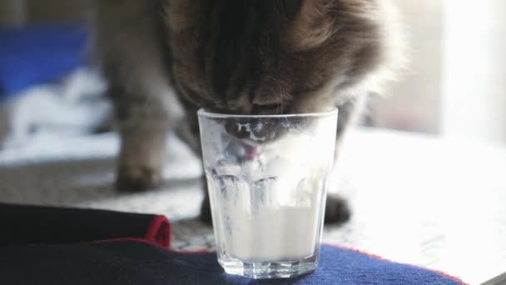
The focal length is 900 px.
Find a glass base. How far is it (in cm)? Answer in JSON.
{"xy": [268, 267], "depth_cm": 56.9}
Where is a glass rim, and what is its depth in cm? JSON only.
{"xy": [292, 115], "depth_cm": 54.7}
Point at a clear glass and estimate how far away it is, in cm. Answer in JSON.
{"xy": [268, 189], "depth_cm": 56.7}
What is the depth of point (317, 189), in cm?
57.9
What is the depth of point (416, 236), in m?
0.656
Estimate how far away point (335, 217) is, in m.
0.698
